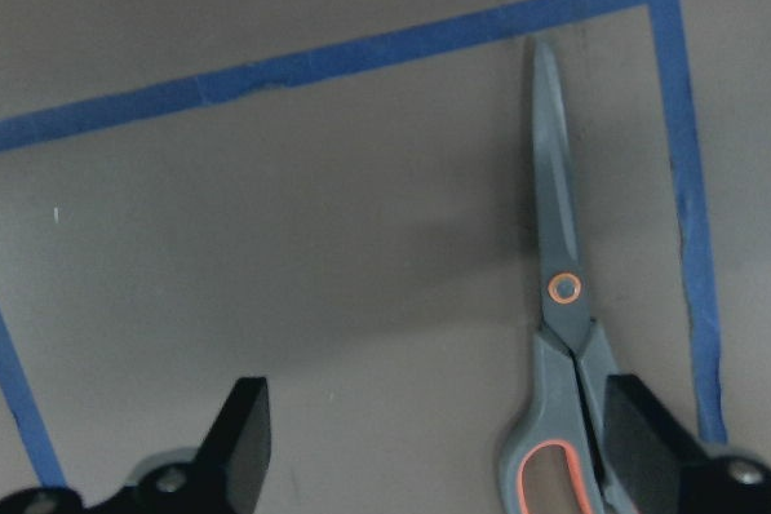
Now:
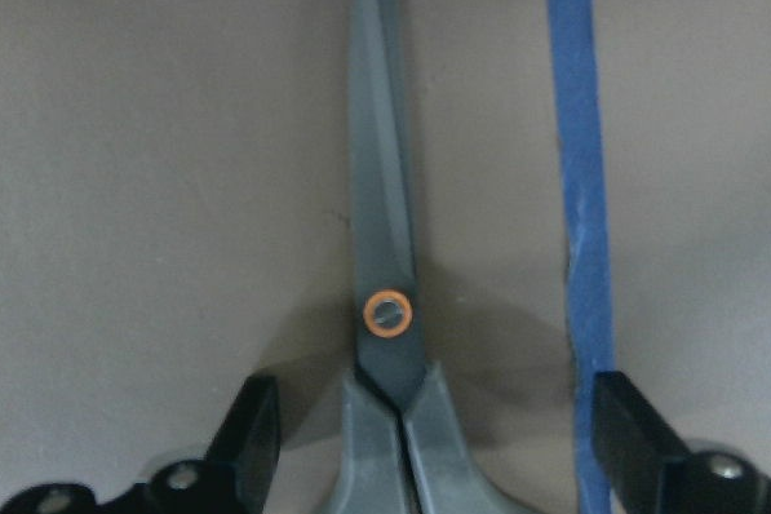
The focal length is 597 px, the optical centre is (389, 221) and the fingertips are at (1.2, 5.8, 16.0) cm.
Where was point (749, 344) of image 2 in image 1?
out of view
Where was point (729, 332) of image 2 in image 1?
out of view
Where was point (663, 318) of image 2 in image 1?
[751, 278]
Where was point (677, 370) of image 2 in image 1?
[763, 314]
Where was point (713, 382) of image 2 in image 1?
out of view
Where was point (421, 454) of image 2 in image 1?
[591, 381]
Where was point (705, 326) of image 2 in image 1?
out of view
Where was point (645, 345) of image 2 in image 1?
[740, 297]
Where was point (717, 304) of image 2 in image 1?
out of view
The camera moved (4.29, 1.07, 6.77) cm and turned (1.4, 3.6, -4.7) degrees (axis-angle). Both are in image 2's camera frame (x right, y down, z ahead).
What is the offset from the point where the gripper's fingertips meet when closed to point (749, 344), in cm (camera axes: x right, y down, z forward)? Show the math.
In image 1: out of view, so can't triangulate
Estimated depth ~ 14.3 cm
Right of the camera = (x - centre x) * depth / focal length = (749 - 389) * 14.3 / 597 = 8.6 cm
Down from the camera = (y - centre y) * depth / focal length = (344 - 221) * 14.3 / 597 = 2.9 cm
Offset = (right, down, depth) - fingertips = (8.6, 2.9, 14.3) - (1.2, 5.8, 16.0) = (7.4, -2.9, -1.7) cm
Between the fingers? no
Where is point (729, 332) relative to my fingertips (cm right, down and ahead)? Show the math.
In image 1: out of view, so can't triangulate
Estimated depth ~ 14.2 cm
Right of the camera = (x - centre x) * depth / focal length = (729 - 389) * 14.2 / 597 = 8.1 cm
Down from the camera = (y - centre y) * depth / focal length = (332 - 221) * 14.2 / 597 = 2.6 cm
Offset = (right, down, depth) - fingertips = (8.1, 2.6, 14.2) - (1.2, 5.8, 16.0) = (6.9, -3.2, -1.8) cm
Between the fingers? no
